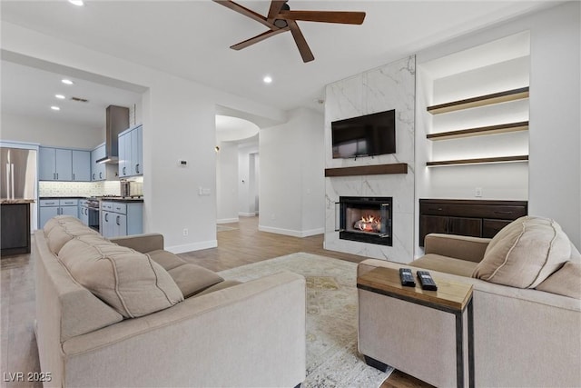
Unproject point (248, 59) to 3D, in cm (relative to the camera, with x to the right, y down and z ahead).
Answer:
(-62, -196, 388)

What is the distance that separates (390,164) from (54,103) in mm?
7151

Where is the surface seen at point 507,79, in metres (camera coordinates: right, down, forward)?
(2.87, -1.52, 3.52)

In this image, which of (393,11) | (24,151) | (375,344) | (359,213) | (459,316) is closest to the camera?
(459,316)

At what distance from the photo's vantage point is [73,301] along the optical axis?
720mm

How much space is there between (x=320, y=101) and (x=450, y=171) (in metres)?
2.97

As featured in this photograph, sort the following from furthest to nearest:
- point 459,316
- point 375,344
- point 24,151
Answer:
point 24,151
point 375,344
point 459,316

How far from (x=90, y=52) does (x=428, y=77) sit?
186 inches

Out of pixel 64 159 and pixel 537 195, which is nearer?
pixel 537 195

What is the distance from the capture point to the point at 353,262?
12.8 feet

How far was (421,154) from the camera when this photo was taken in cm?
386

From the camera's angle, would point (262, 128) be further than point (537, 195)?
Yes

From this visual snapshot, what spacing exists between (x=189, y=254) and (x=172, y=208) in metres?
0.82

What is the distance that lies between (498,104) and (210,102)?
450 centimetres

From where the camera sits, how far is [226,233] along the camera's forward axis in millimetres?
6652

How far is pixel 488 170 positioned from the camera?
12.0ft

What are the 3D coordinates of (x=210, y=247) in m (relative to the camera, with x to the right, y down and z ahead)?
(-1.49, 0.99, 4.91)

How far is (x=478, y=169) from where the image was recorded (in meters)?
3.73

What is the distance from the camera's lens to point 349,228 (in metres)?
4.62

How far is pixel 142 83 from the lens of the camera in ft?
13.3

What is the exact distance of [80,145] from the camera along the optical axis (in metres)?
7.80

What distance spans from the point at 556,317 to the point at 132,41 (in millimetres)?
4553

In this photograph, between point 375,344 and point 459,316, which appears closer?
point 459,316
